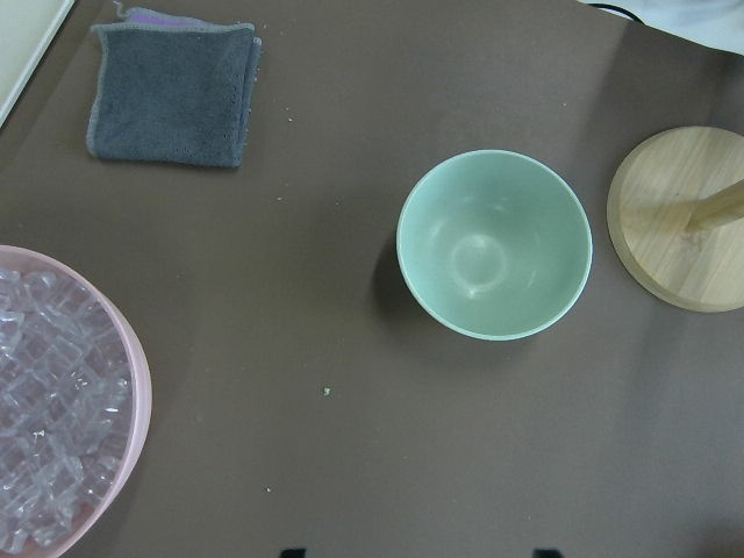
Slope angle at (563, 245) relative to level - 53 deg
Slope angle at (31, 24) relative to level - 0 deg
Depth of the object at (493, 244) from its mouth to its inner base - 4.6 centimetres
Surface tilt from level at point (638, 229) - 0 deg
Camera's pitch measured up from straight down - 9 deg
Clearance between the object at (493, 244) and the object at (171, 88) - 13.9 centimetres
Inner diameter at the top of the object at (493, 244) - 12.4 centimetres
